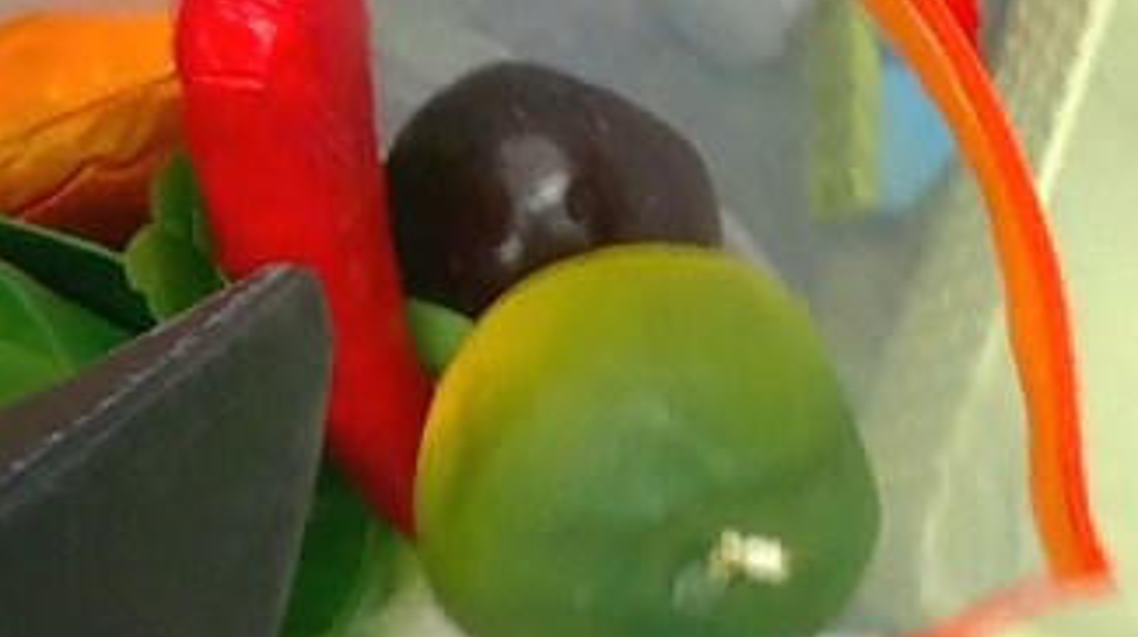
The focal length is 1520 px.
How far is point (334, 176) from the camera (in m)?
0.214
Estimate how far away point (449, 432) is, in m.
0.226
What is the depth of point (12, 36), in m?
0.241
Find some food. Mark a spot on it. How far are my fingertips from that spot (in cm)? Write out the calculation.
Where the fingertips would meet: pixel (757, 288), depth ≈ 15.0 cm
Food: pixel (653, 512), depth ≈ 22.0 cm
Forward = object depth - fingertip depth = 22.0 - 15.0 = 7.0 cm
Right of the fingertips ≈ -1.6 cm
Down from the fingertips ≈ 4.1 cm
Total distance = √(forward² + right² + down²) = √(7.0² + (-1.6)² + 4.1²) = 8.3 cm
